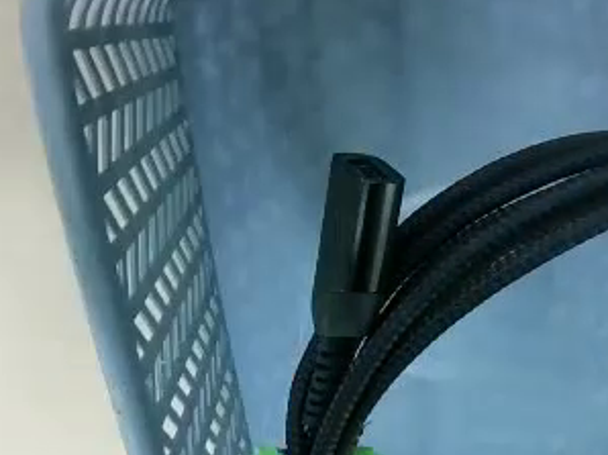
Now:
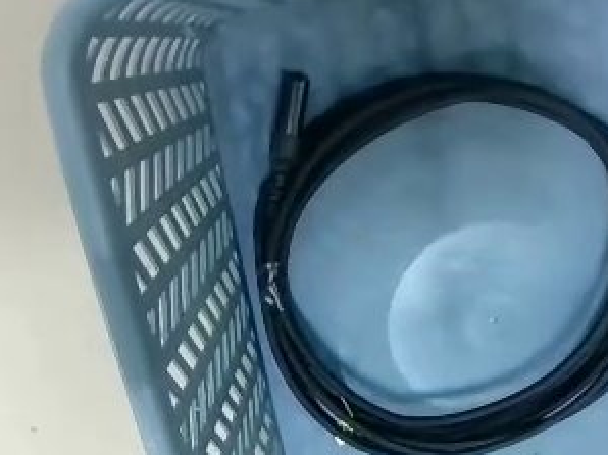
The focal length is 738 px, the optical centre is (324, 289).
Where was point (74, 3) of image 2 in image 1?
out of view
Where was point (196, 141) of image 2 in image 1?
[166, 95]
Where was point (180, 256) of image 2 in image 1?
[148, 208]
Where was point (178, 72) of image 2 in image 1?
[150, 25]
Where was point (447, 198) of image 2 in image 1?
[413, 160]
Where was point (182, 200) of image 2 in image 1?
[151, 153]
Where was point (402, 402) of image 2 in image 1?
hidden
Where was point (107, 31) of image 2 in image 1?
out of view
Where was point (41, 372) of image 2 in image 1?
[2, 327]
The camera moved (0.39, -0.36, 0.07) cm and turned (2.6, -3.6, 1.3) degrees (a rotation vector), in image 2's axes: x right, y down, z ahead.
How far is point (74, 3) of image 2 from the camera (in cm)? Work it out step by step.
Same point in image 1: out of view, so can't triangulate
Estimated depth ≈ 14.9 cm
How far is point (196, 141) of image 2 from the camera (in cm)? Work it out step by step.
Same point in image 1: (166, 95)
Lens distortion: too large to triangulate
Estimated depth ≈ 25.7 cm
